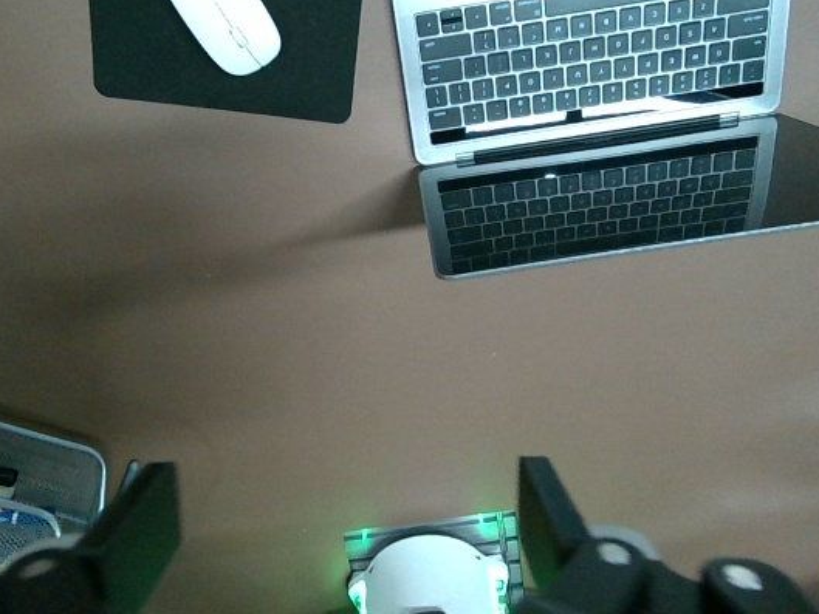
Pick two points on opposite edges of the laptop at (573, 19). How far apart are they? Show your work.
Real span ≈ 30.2 cm
Endpoints: (395, 19), (787, 19)
Span in pixels = 787 - 395 = 392 px
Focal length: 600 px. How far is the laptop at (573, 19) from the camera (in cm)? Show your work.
Distance from the camera = focal length * real span / span in pixels = 600 * 30.2 / 392 = 46.2 cm
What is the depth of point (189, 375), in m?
0.58
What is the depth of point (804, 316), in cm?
56.7
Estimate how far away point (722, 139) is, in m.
0.45
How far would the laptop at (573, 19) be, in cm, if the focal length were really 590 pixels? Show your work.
Distance from the camera = focal length * real span / span in pixels = 590 * 30.2 / 392 = 45.5 cm
